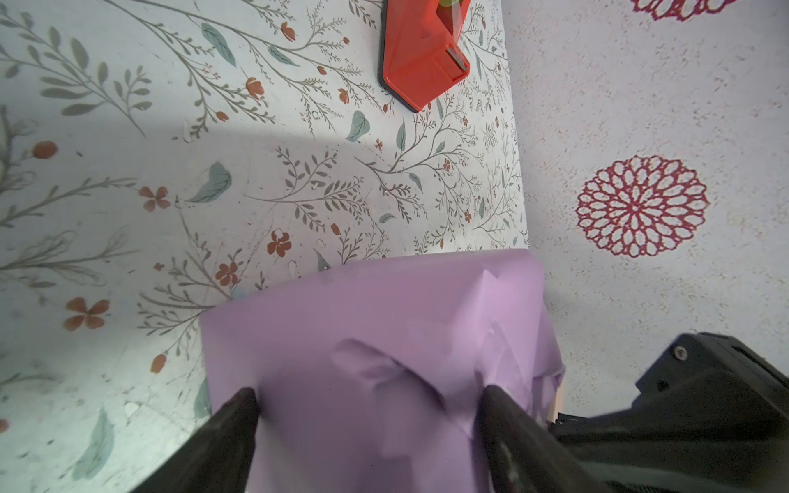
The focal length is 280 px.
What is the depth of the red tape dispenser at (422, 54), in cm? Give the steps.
Physical span ≈ 7.6 cm
Opposite edges: (382, 54), (464, 56)
Span in the image = √((464 − 382)² + (56 − 54)²) = 82 px
Distance = focal length × physical span / span in the image = 280 × 7.6 / 82 = 26.0 cm
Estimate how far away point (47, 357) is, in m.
0.109
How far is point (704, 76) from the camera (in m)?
0.415
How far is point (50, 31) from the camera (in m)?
0.115
